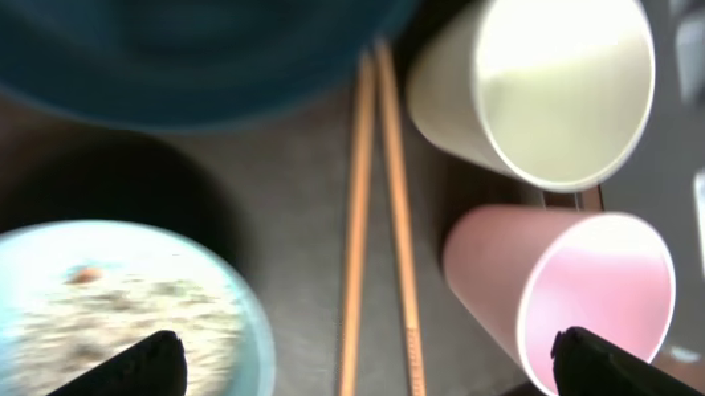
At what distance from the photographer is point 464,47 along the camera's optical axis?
5.58 inches

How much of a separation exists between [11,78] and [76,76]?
0.023 metres

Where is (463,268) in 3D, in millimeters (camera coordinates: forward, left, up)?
(206, -54, -34)

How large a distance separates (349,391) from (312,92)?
16.4 centimetres

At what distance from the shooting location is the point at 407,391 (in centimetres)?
24.4

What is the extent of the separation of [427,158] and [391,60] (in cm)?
5.3

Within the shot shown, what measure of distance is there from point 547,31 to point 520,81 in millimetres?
31

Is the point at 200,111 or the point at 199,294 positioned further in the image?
the point at 199,294

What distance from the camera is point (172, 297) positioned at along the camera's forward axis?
19.3 cm

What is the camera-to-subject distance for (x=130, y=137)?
18.9 centimetres

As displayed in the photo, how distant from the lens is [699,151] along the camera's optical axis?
196mm

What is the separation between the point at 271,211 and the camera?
0.209m

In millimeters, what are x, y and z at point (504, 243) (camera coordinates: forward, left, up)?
(176, -63, -19)

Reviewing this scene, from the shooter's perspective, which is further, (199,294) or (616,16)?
(199,294)

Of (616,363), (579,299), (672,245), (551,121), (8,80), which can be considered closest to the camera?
(616,363)

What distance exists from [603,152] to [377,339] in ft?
0.478

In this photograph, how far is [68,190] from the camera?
18.6cm

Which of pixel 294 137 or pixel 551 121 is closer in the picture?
pixel 551 121

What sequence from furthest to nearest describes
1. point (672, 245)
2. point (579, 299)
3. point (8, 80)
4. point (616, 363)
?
point (672, 245) > point (579, 299) > point (8, 80) > point (616, 363)

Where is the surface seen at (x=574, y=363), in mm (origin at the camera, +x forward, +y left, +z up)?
(85, -45, -34)

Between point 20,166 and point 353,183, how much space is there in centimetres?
14.2

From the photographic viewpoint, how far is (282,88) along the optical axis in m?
0.162

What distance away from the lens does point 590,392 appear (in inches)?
3.11
